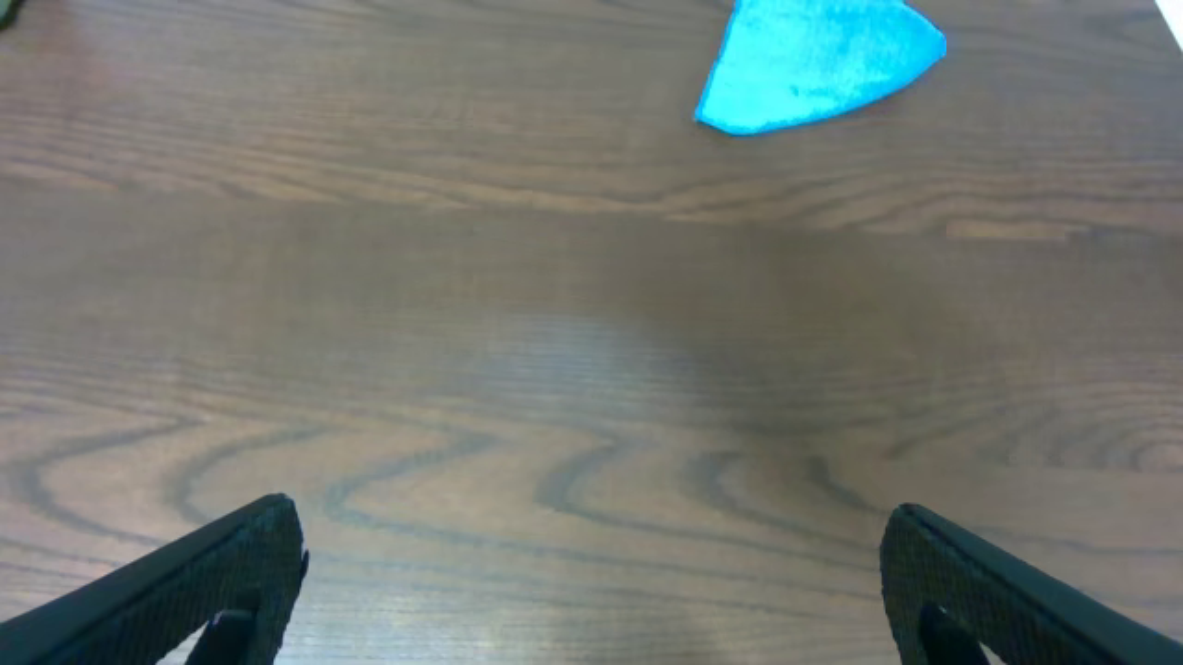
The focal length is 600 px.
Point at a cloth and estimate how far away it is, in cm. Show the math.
Position in the image: (819, 56)
Edges: (714, 67), (928, 67)
Span in pixels = 928 - 714 = 214 px
Real span ~ 18.0 cm
Depth = focal length * real span / span in pixels = 600 * 18.0 / 214 = 50.5 cm
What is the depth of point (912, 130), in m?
0.512
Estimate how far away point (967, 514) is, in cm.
37.8
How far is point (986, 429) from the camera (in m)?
0.402
